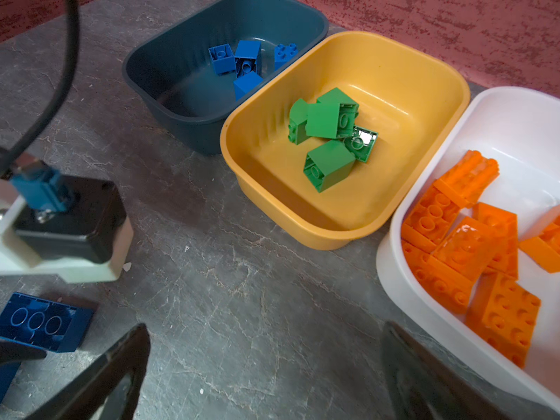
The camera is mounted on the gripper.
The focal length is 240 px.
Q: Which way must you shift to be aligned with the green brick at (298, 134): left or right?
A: Right
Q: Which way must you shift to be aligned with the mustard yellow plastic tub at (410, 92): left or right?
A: Right
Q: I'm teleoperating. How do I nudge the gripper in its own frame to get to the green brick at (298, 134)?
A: Right: 4.7 centimeters; up: 3.1 centimeters; forward: 21.6 centimeters
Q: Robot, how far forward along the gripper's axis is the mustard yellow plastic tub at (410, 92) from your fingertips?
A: Around 24.8 centimeters
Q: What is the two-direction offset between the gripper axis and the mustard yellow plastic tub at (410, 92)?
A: Right: 18.5 centimeters; up: 7.1 centimeters
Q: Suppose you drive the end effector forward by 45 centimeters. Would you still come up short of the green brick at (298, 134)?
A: Nope
